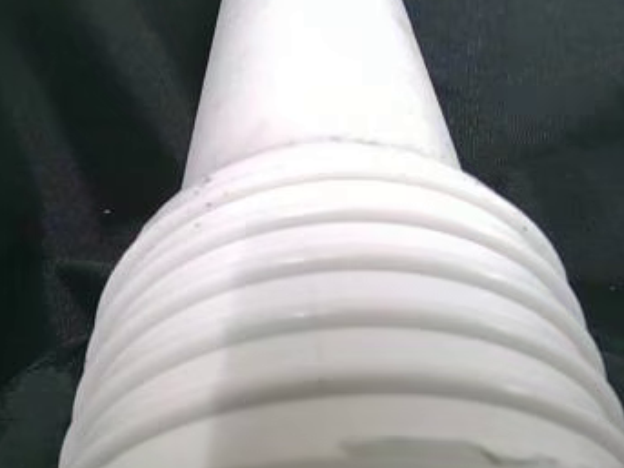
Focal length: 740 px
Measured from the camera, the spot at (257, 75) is 9.0 cm away.
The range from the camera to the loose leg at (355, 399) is 5.1 cm.
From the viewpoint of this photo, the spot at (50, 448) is 6.4 cm away.
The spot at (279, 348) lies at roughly 5.2 cm from the camera.
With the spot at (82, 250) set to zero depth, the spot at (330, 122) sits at -3.7 cm.
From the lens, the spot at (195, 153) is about 8.8 cm away.
